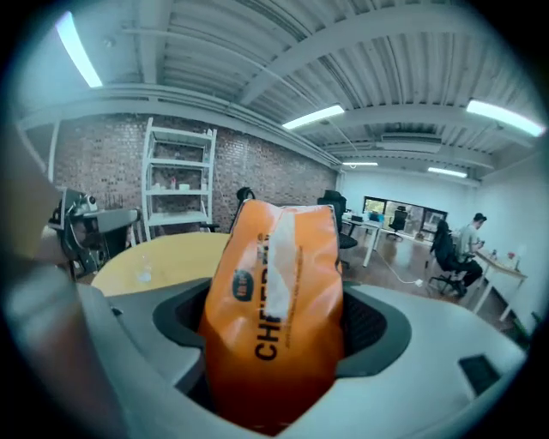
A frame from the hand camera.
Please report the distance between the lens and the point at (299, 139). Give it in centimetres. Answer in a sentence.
From the lens, the point at (299, 139) is about 315.2 centimetres away.
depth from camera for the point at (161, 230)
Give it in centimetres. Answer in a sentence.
Measured from the camera, the point at (161, 230) is 194.9 centimetres away.
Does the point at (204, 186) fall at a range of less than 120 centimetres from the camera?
nope
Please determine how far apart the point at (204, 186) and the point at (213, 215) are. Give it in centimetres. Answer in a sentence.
From the point at (204, 186) to the point at (213, 215) it is 84.7 centimetres.
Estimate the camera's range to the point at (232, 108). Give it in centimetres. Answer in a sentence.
The distance from the camera to the point at (232, 108) is 190.9 centimetres.
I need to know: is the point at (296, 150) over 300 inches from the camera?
nope
